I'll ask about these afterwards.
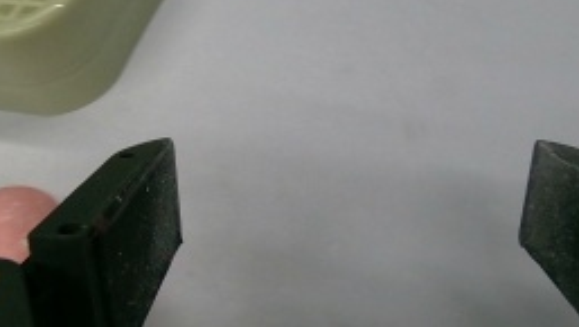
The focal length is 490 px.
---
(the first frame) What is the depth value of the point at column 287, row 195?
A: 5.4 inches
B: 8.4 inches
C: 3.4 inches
A: 5.4 inches
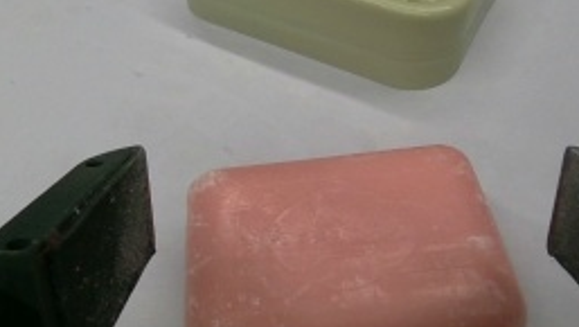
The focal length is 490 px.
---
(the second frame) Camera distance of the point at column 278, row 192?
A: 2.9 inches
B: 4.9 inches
B: 4.9 inches
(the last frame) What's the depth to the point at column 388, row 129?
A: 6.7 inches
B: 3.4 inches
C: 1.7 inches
A: 6.7 inches
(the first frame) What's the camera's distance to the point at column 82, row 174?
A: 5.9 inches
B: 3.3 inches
A: 5.9 inches
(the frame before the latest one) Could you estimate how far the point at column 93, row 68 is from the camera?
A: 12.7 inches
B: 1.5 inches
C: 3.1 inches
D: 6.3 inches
D: 6.3 inches
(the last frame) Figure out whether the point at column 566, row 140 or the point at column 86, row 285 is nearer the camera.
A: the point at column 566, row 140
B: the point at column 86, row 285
B: the point at column 86, row 285
